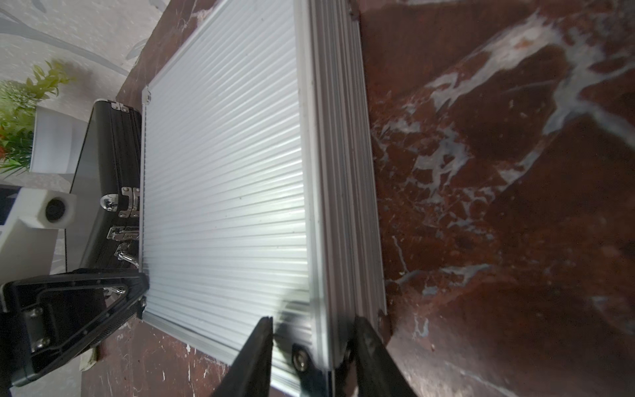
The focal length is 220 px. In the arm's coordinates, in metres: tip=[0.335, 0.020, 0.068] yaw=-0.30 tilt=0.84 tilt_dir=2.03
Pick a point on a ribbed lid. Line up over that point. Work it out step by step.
Ribbed lid: at (224, 188)
Spot straight below the gripper: (311, 327)
Error right in the image ≈ -0.063 m
Error up in the image ≈ 0.060 m
Image right, in the arm's axes = (cos(yaw), sin(yaw)) = (cos(-0.30), sin(-0.30)) = (0.955, -0.296)
Image up, in the arm's axes = (-sin(yaw), cos(yaw)) = (0.296, 0.955)
Move = error right × image right + error up × image up = -0.063 × (0.955, -0.296) + 0.060 × (0.296, 0.955) = (-0.042, 0.076) m
Goal = tip + move = (0.335, 0.020) + (-0.042, 0.076) = (0.293, 0.096) m
Distance to move = √((-0.042)² + 0.076²) = 0.087 m
Already lined up (within 0.02 m)? 0.087 ≥ 0.02, so no
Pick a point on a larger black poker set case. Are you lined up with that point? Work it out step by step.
Larger black poker set case: at (109, 192)
Spot straight below the gripper: (311, 327)
Error right in the image ≈ -0.315 m
Error up in the image ≈ 0.078 m
Image right, in the arm's axes = (cos(yaw), sin(yaw)) = (cos(-0.30), sin(-0.30)) = (0.955, -0.296)
Image up, in the arm's axes = (-sin(yaw), cos(yaw)) = (0.296, 0.955)
Move = error right × image right + error up × image up = -0.315 × (0.955, -0.296) + 0.078 × (0.296, 0.955) = (-0.278, 0.168) m
Goal = tip + move = (0.335, 0.020) + (-0.278, 0.168) = (0.057, 0.188) m
Distance to move = √((-0.278)² + 0.168²) = 0.325 m
Lined up (within 0.02 m)? 0.325 ≥ 0.02, so no
